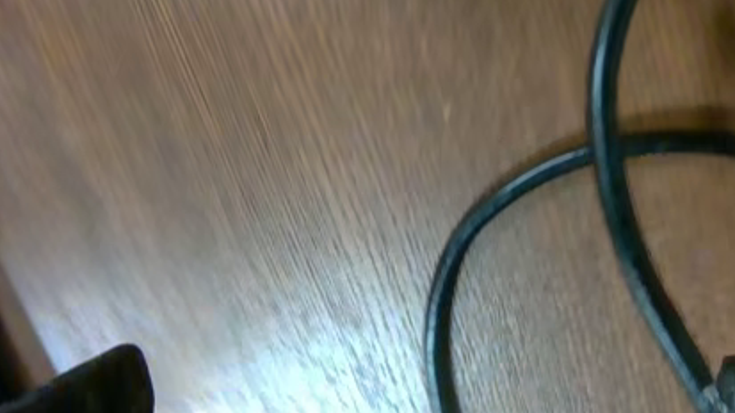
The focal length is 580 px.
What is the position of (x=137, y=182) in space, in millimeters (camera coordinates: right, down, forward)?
(-70, -8, 188)

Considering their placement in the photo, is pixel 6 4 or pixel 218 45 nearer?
pixel 218 45

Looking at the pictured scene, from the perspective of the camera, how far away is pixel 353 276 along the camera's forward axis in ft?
0.565

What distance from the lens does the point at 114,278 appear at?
205 mm

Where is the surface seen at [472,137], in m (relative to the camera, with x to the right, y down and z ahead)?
(0.027, -0.018, 0.146)

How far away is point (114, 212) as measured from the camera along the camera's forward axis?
0.195 metres

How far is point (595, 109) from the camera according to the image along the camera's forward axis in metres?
0.129

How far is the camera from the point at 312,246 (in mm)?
174

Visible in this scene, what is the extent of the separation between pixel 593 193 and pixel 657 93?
29 mm

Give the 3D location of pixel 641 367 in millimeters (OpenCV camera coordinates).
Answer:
(74, 43, 150)

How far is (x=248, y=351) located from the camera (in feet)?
0.639

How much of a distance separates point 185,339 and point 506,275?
0.363ft

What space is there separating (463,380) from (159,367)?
0.107 metres

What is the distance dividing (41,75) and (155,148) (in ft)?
0.143

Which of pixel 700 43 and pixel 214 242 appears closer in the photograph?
pixel 700 43

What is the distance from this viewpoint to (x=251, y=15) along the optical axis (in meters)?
0.156

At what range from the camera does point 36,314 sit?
0.224 meters

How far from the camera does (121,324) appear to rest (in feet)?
0.691

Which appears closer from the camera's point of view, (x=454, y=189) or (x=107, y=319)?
(x=454, y=189)

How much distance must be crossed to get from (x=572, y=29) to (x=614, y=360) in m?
0.089

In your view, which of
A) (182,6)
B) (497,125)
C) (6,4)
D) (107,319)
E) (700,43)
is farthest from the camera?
(107,319)

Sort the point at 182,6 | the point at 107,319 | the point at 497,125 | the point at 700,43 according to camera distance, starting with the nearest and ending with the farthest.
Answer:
1. the point at 700,43
2. the point at 497,125
3. the point at 182,6
4. the point at 107,319

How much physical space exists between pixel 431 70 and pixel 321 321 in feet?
0.275
